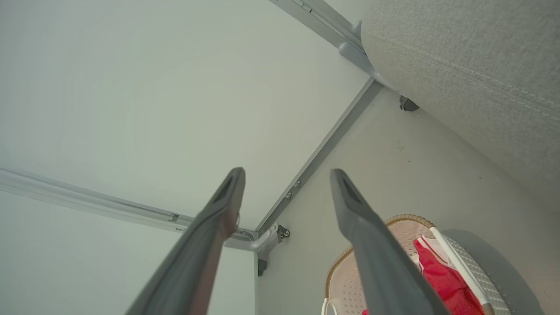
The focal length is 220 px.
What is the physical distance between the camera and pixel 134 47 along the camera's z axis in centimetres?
62.5

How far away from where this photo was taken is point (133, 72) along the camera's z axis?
662mm

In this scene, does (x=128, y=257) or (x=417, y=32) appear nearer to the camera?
(x=417, y=32)

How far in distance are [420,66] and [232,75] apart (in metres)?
0.568

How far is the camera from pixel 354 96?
0.784m

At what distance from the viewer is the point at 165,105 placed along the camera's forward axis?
73.4 cm

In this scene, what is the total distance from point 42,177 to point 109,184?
0.836 feet

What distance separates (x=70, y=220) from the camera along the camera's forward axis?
75.6cm

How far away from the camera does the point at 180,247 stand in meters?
0.068

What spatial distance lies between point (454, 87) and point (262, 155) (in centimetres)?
72.4

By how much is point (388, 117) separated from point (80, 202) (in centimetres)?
119.3

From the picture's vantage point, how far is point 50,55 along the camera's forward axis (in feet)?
1.980

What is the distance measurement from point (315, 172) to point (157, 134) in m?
0.665

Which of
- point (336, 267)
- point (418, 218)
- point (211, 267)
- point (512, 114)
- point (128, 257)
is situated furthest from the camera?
point (128, 257)

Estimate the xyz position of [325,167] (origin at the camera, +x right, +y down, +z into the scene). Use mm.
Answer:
(203, 45, 927)

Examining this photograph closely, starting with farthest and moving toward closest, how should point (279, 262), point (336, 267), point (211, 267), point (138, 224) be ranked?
point (279, 262) → point (138, 224) → point (336, 267) → point (211, 267)

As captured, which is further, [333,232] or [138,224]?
[138,224]

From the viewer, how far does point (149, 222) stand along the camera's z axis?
89.9 centimetres

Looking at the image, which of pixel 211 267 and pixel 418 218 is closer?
pixel 211 267

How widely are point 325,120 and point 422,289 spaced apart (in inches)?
31.76

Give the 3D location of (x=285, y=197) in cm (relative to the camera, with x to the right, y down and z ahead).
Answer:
(3.5, 20.6, 110.8)

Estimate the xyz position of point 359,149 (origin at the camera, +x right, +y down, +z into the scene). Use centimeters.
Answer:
(29.6, -2.9, 77.6)

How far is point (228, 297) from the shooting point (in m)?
0.843
